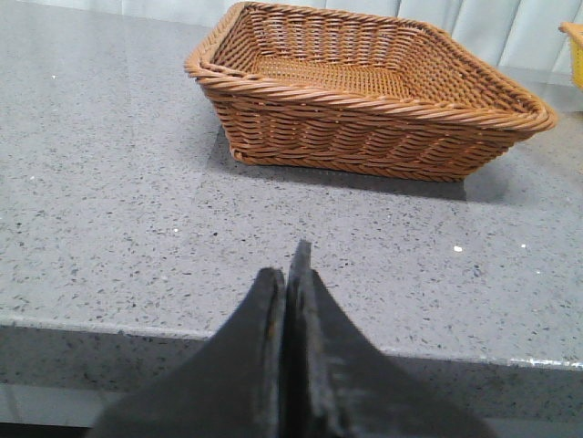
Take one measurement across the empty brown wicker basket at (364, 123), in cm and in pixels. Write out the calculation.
True size ≈ 22.8 cm
Edges: (191, 77), (553, 110)
Apparent size = √((553 − 191)² + (110 − 77)²) = 364 px
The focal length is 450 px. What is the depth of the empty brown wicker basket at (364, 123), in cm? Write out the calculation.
Depth = focal length × true size / apparent size = 450 × 22.8 / 364 = 28.2 cm
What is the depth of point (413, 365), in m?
0.19
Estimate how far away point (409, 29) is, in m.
0.55
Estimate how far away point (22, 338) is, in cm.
17.8
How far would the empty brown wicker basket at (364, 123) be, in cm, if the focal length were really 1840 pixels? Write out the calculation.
Depth = focal length × true size / apparent size = 1840 × 22.8 / 364 = 115.3 cm
